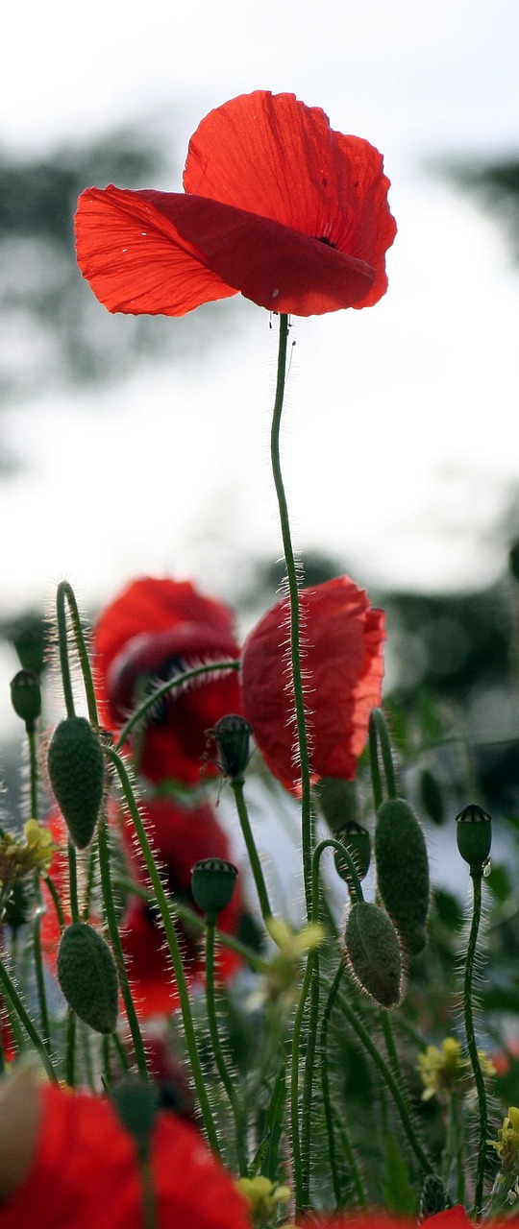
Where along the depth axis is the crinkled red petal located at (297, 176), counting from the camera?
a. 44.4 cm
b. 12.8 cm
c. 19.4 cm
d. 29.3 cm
a
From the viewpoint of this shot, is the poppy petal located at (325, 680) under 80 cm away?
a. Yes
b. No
a
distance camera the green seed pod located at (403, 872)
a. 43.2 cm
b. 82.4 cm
a
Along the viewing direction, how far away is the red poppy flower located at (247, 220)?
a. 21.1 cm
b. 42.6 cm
b
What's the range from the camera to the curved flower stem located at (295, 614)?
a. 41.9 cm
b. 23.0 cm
a
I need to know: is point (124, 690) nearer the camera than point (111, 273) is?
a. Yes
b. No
b
